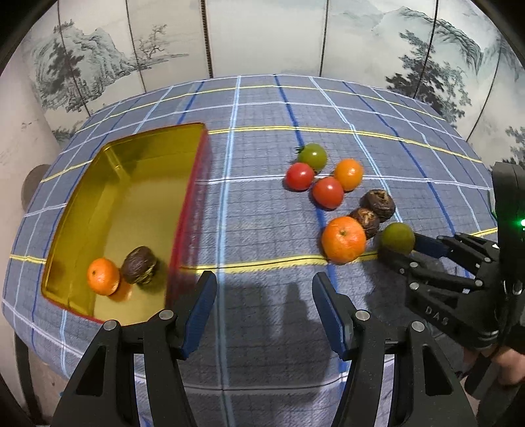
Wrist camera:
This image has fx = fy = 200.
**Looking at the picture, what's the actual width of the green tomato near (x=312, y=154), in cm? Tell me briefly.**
The green tomato near (x=312, y=154) is roughly 3.6 cm across.

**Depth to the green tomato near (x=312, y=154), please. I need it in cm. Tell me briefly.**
The distance from the camera to the green tomato near (x=312, y=154) is 21.5 cm.

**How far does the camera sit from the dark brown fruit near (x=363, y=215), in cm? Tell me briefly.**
The depth of the dark brown fruit near (x=363, y=215) is 18.1 cm.

